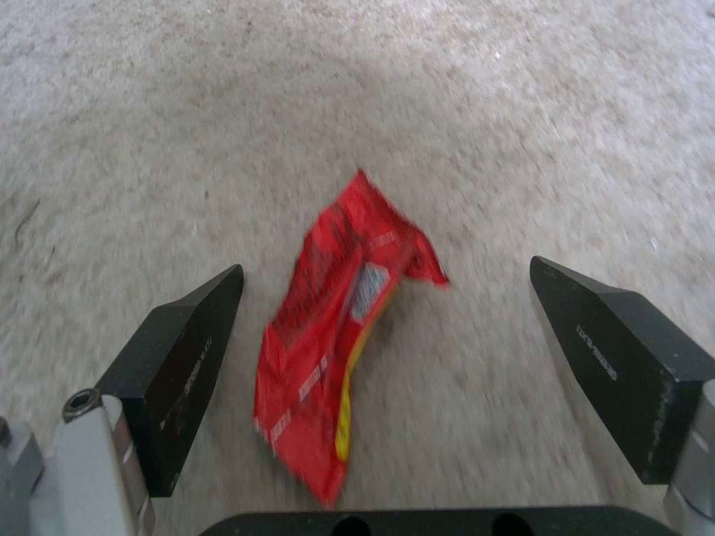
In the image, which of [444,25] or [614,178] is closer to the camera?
[614,178]

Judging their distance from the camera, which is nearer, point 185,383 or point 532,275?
point 185,383

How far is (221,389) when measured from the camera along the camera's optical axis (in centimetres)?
11.1

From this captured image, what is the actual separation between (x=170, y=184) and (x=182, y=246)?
1.03 inches

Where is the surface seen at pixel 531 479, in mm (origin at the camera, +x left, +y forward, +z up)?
(-48, 101, -44)

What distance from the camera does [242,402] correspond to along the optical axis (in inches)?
4.31

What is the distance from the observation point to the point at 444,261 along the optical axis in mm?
132

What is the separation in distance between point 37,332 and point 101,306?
0.019 m

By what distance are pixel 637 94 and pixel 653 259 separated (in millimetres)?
85

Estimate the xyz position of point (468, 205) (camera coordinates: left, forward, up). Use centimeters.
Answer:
(-4.4, 14.5, 1.9)

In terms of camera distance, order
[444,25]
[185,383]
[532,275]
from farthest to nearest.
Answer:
1. [444,25]
2. [532,275]
3. [185,383]

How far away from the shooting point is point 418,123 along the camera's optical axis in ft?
0.547

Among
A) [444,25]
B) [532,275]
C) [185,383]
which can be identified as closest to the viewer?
[185,383]

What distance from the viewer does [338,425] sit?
0.316ft

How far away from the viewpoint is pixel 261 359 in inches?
4.10

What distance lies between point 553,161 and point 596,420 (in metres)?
0.087

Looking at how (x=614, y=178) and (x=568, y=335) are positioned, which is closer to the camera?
(x=568, y=335)

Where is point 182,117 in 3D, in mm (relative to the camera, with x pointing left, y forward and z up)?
(80, 163, 51)

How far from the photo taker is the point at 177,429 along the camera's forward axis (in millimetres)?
84

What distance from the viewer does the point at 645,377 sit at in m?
0.079

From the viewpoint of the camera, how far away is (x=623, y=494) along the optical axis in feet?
0.327
